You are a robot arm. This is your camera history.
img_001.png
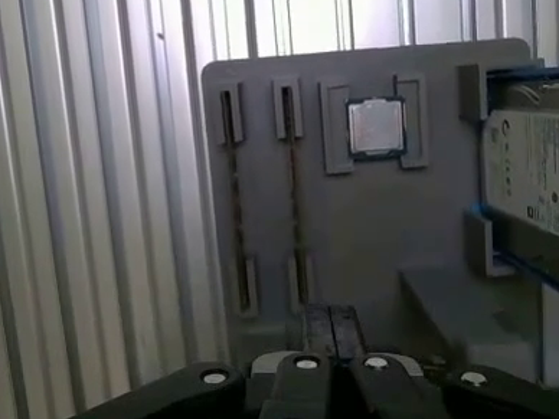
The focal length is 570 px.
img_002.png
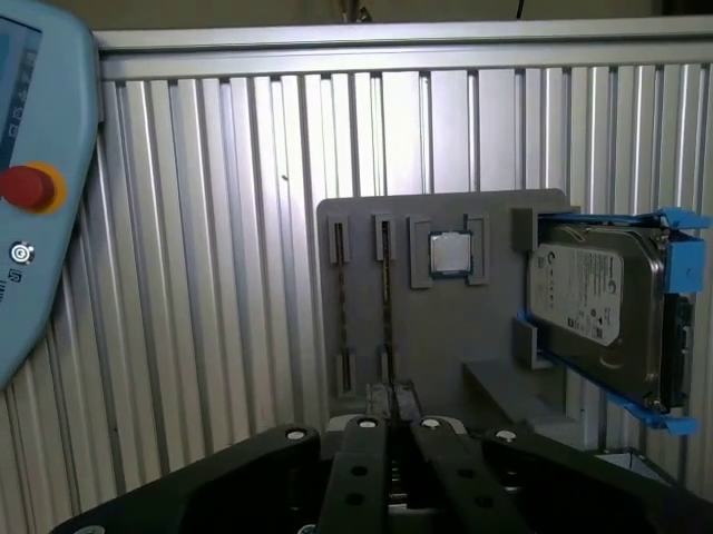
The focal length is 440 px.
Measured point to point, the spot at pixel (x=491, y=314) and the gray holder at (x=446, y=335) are 4.3cm apart.
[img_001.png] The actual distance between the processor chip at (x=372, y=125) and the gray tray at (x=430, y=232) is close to 8.1cm.
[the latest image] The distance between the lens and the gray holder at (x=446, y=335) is 37.3cm.
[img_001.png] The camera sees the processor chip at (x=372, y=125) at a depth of 34.4cm.
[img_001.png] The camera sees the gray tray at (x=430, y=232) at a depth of 36.9cm.
